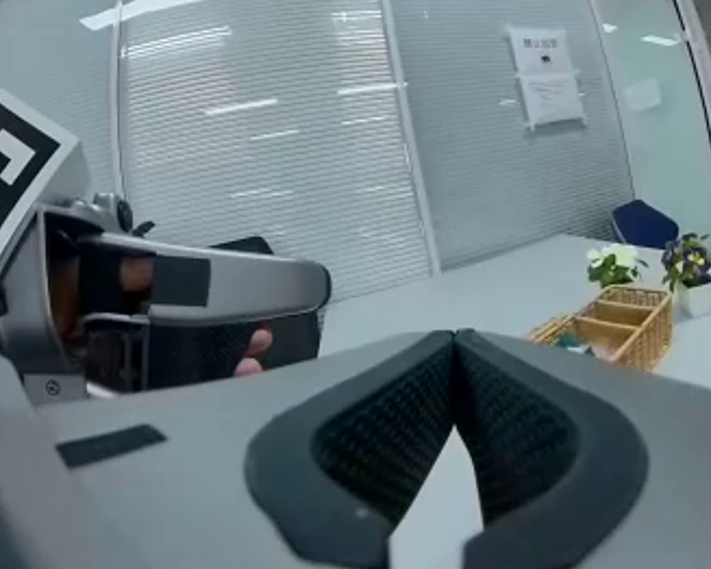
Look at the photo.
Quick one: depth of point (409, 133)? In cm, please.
That's 111 cm.

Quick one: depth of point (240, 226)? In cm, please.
That's 118 cm.

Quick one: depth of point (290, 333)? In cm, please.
That's 106 cm.

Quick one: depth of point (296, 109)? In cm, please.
That's 109 cm.

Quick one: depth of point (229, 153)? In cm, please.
That's 112 cm.

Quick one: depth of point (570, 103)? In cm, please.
That's 108 cm.

